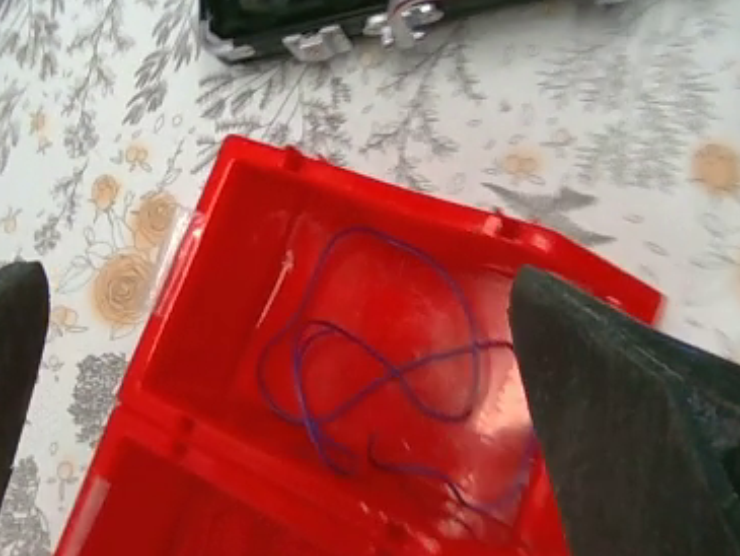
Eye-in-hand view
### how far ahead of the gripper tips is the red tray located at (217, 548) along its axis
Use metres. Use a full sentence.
The remaining forward travel before the fingers are even with the red tray located at (217, 548) is 0.025m.

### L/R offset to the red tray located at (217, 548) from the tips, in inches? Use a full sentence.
Laterally, the red tray located at (217, 548) lies away from the gripper tips by 1.2in to the left.

